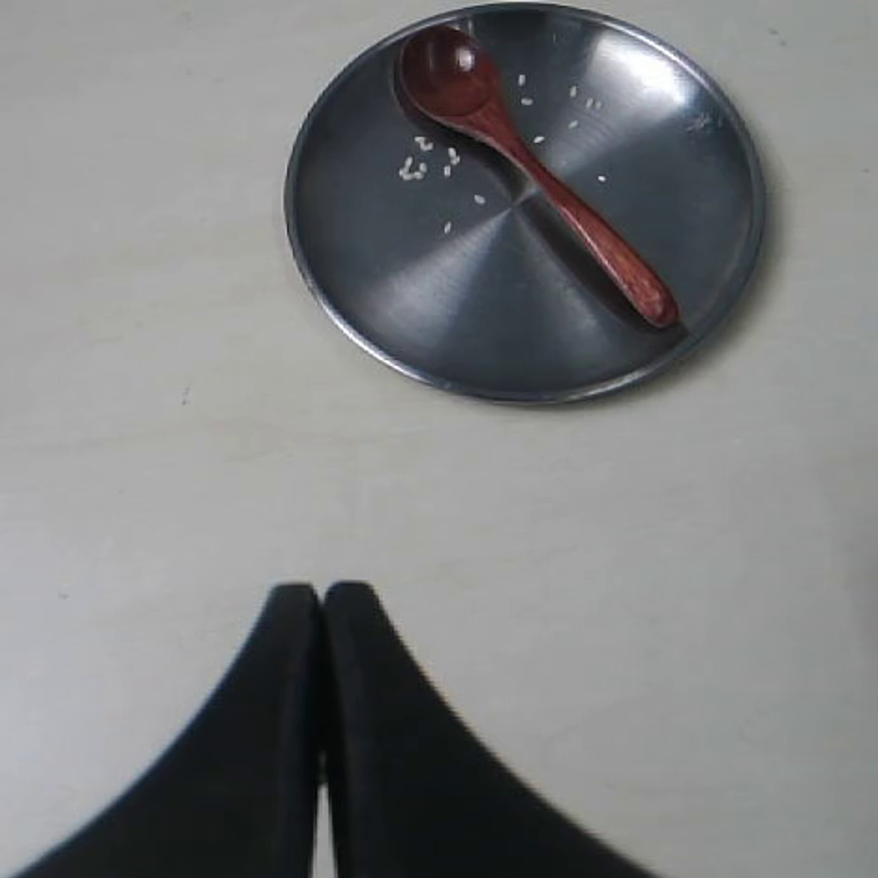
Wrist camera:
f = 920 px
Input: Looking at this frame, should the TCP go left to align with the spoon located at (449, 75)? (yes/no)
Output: no
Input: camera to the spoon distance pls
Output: approx. 43.1 cm
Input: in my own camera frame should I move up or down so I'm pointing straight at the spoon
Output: up
